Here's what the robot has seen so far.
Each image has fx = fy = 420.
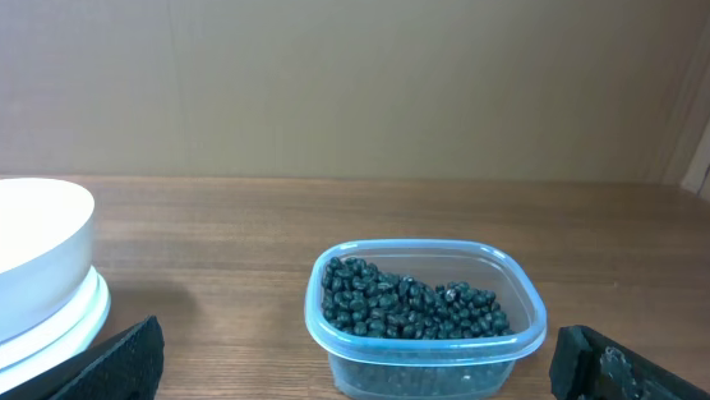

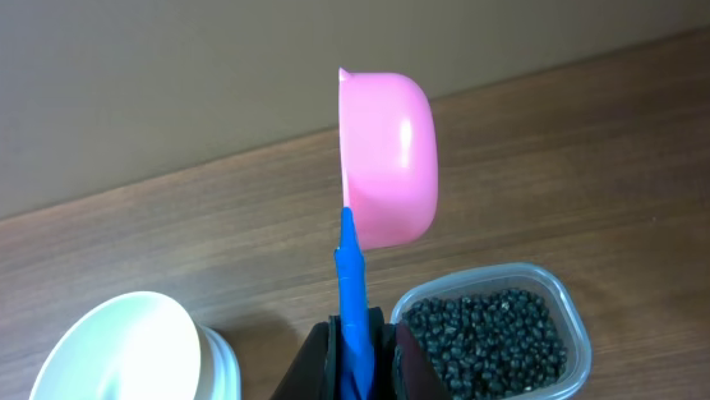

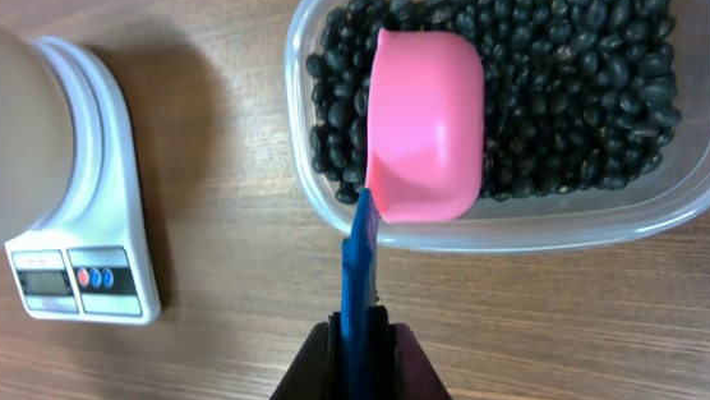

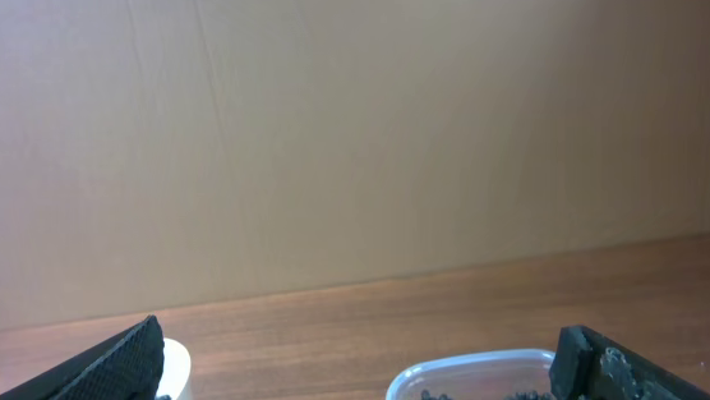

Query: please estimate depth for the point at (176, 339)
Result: 60.9 centimetres
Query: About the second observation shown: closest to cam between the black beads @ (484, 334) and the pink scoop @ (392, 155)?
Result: the pink scoop
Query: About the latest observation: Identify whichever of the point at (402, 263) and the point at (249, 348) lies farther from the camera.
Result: the point at (402, 263)
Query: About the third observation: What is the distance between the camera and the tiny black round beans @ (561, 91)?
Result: 17.6 centimetres
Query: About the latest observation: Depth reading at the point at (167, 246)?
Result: 67.3 centimetres
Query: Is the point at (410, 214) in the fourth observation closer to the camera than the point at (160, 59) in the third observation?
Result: no
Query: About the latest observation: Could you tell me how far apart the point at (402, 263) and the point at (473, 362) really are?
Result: 30.9 centimetres
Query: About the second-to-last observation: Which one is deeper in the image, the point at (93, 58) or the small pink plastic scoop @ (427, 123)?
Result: the point at (93, 58)
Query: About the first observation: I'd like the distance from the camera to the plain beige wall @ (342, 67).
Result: 56.3 centimetres
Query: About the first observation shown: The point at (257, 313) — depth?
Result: 37.0 centimetres
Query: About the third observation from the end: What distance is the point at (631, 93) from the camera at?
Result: 52.8 centimetres
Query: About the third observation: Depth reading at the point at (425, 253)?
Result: 23.5 centimetres
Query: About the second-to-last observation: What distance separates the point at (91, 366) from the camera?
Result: 36.7 centimetres
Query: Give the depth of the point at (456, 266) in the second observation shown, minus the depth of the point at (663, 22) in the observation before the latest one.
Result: 31.6 centimetres
